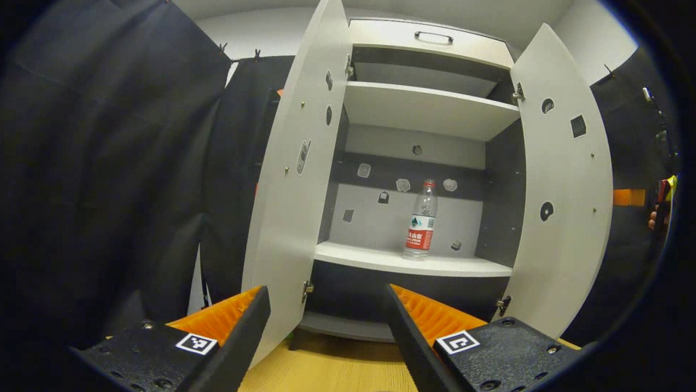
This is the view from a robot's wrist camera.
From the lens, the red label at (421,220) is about 21.1 in away.
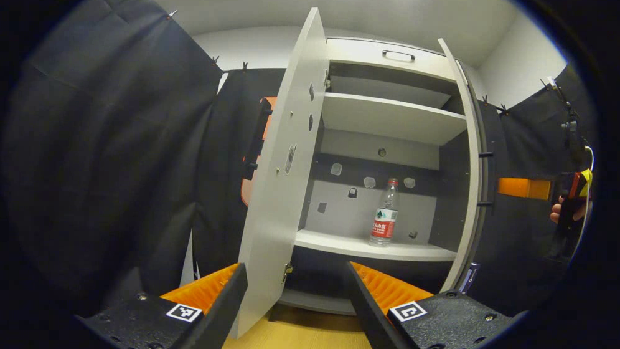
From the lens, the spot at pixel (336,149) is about 29.6 in away.
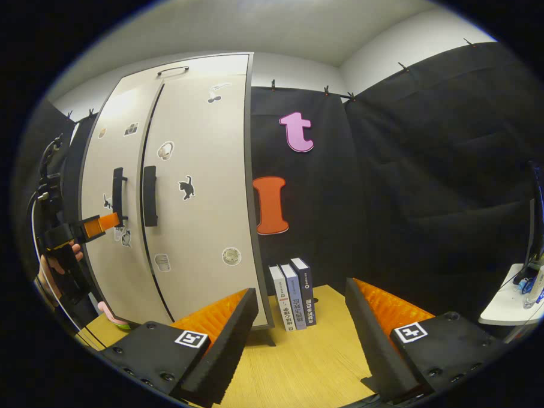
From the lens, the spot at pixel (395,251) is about 32.8 in away.
